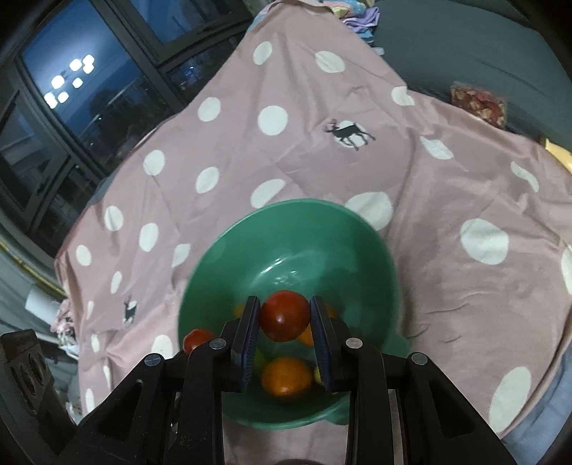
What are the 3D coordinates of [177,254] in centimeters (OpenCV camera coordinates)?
(-20.1, 1.6, 37.6)

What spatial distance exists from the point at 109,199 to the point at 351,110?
64.6cm

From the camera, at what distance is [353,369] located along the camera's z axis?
6.6 cm

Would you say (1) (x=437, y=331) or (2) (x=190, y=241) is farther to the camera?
(2) (x=190, y=241)

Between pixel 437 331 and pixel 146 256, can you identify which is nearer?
pixel 437 331

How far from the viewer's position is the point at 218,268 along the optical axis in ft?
0.802

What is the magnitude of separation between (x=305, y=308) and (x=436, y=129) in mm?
440

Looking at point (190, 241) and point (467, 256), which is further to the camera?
point (190, 241)

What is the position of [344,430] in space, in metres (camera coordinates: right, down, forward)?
(0.052, 0.163, 0.140)

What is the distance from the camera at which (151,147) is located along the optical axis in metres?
0.466

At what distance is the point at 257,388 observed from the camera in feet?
0.591

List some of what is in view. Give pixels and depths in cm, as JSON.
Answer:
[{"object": "orange", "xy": [286, 375], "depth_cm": 16.1}]

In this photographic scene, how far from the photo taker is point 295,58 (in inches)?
13.71

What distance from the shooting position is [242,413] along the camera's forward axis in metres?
0.129

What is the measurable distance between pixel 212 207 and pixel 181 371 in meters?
0.393

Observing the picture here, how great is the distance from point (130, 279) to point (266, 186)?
1.310ft

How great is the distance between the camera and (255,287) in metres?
0.264

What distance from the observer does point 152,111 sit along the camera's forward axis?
858 mm
